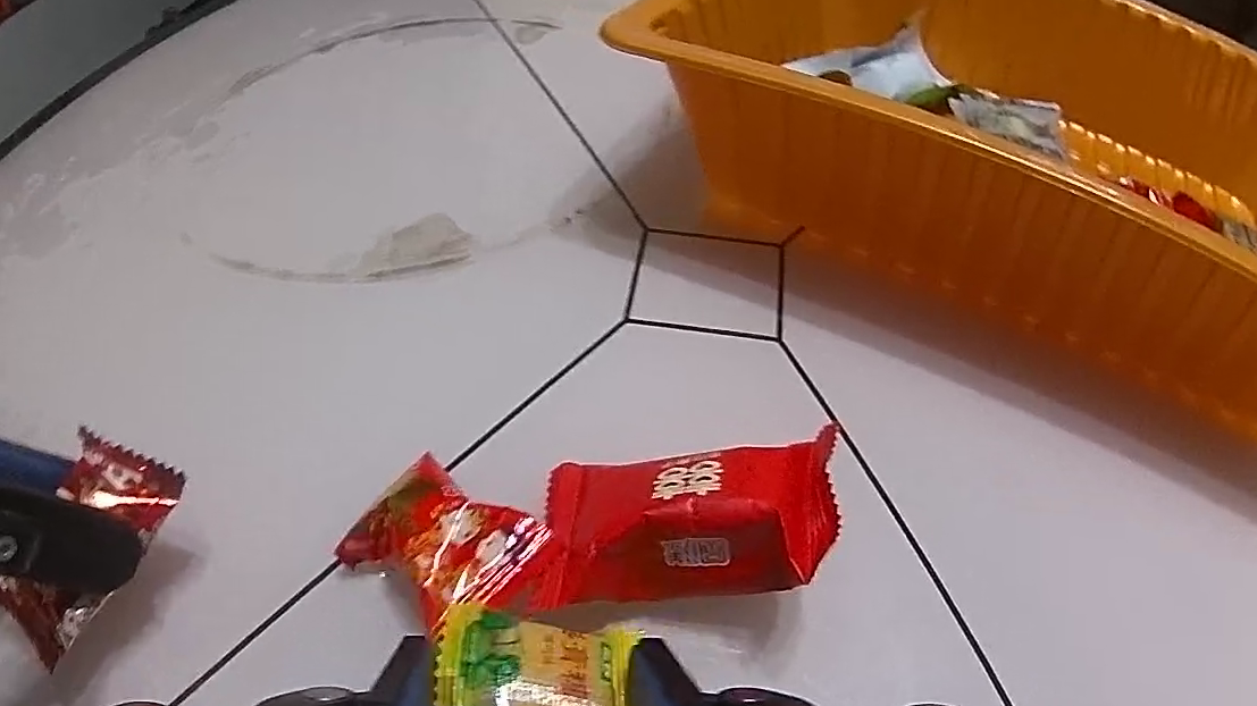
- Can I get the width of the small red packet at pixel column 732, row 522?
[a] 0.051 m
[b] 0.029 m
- [b] 0.029 m
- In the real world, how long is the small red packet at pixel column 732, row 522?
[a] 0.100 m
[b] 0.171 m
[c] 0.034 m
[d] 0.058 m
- [d] 0.058 m
